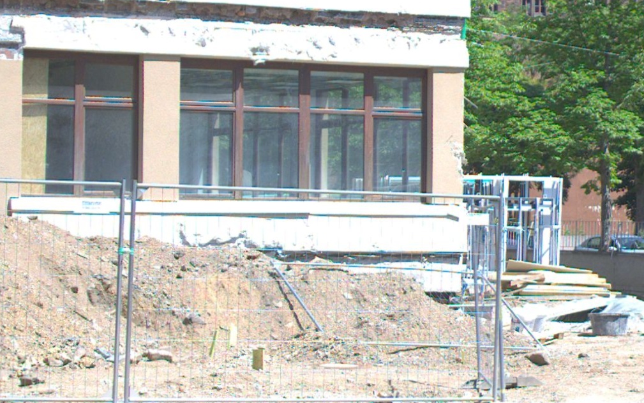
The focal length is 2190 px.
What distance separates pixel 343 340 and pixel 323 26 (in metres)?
14.4

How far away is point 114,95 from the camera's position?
3882 centimetres

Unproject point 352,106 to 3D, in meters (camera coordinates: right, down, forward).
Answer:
(0.57, -1.75, 40.65)

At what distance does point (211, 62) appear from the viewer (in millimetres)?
39595

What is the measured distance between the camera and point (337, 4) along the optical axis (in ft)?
132

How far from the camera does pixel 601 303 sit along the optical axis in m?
41.7

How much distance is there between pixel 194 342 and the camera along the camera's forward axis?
2740 cm

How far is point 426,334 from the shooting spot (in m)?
28.5

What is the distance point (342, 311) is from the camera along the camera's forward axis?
2857cm

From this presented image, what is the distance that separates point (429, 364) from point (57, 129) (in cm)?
1451

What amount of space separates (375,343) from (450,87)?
15719 millimetres

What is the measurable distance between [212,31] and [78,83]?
5.60 metres

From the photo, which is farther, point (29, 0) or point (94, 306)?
point (29, 0)

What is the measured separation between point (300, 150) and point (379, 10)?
332 inches

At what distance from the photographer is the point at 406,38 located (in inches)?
1613

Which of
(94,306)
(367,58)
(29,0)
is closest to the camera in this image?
(94,306)

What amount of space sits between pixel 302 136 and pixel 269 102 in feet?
27.7

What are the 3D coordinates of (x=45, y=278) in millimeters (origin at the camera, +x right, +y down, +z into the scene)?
(-3301, 906, 26245)

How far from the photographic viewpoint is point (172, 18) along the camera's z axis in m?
39.0

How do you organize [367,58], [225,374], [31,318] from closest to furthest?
[225,374], [31,318], [367,58]

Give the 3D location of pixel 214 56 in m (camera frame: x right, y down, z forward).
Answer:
(-1.94, -2.60, 39.64)

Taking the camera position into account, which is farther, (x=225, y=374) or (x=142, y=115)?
(x=142, y=115)

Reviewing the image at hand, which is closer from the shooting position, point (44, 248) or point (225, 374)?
point (225, 374)
